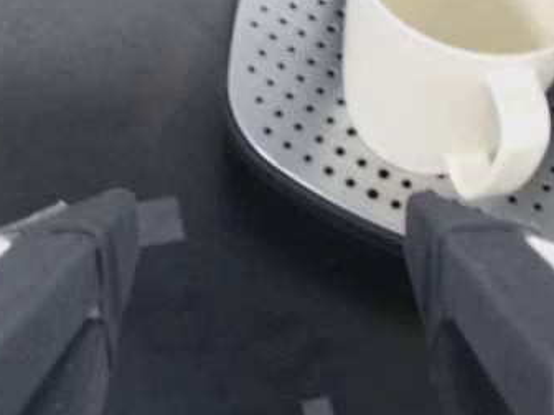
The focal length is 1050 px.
Point column 398, row 307 from the cup seen at column 474, row 15, distance? (Unit: m) approximately 0.112 meters
What's the depth of the cup seen at column 474, row 15 in this frame? (Unit: m) approximately 0.392 meters
Where along the depth axis is point column 106, row 414, counting from the camera? (Unit: m) approximately 0.368 meters
I want to know how far point column 43, row 51 is from the camera. (Unit: m) approximately 0.437 meters
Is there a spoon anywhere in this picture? No, there isn't.
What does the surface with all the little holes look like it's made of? Metal, by the look of it
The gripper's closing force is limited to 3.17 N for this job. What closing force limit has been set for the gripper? 3.17 N
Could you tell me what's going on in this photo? A white mug sits on a silvery perforated surface with a dark rim, above a black tabletop, with two dark gripper fingers reaching in from the lower corners.
